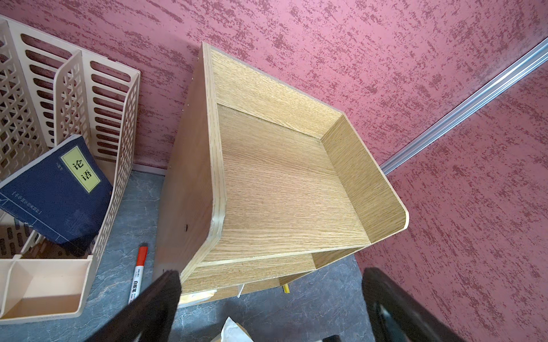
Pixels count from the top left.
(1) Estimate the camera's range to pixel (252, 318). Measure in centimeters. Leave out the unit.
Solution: 47.1
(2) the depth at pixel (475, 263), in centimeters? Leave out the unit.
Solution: 55.6
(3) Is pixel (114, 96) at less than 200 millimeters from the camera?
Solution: Nope.
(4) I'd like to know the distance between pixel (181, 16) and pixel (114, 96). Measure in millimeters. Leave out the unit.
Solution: 200
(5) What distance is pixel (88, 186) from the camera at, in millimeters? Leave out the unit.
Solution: 373
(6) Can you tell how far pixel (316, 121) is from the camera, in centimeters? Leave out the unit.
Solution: 43.3
